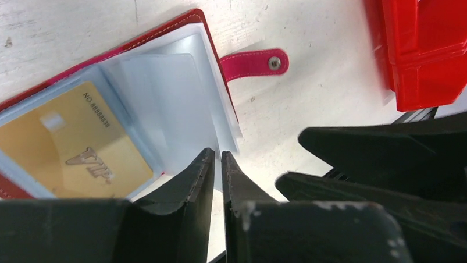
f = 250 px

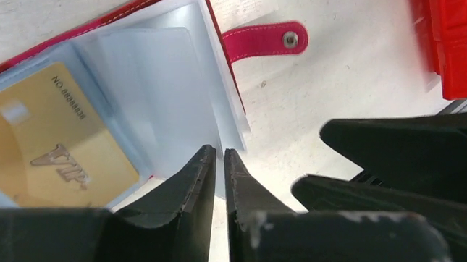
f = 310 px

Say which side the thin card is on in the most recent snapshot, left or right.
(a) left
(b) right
a
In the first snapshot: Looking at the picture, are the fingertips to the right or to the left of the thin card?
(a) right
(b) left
a
